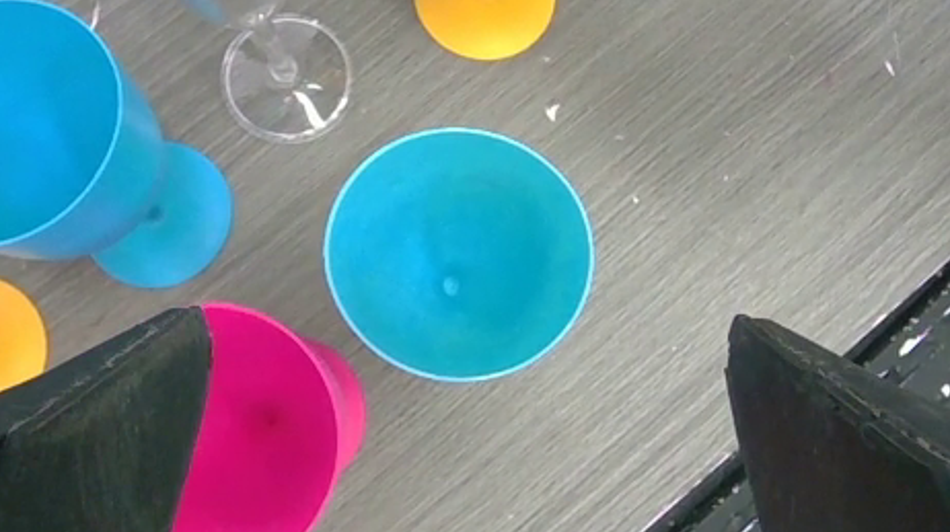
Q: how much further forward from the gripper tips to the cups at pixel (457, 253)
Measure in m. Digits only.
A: 0.154
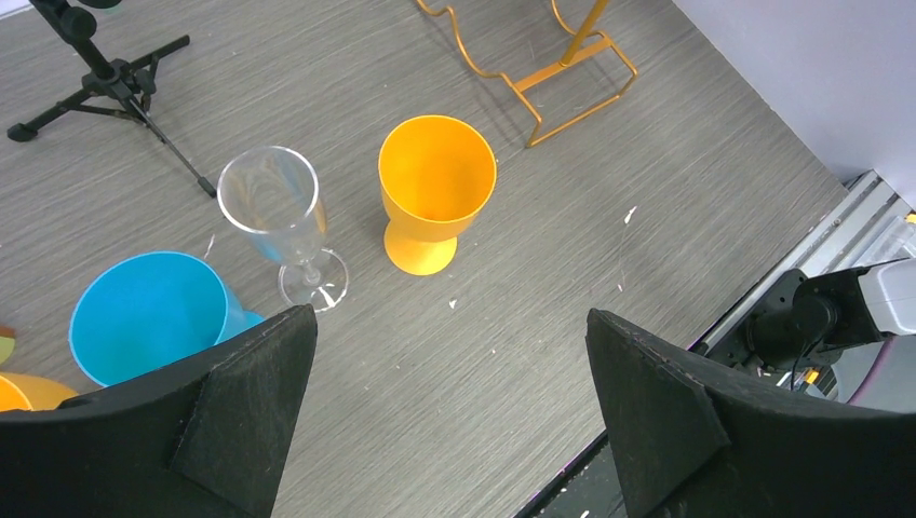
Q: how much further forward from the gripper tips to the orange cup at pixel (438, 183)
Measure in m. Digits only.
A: 0.225
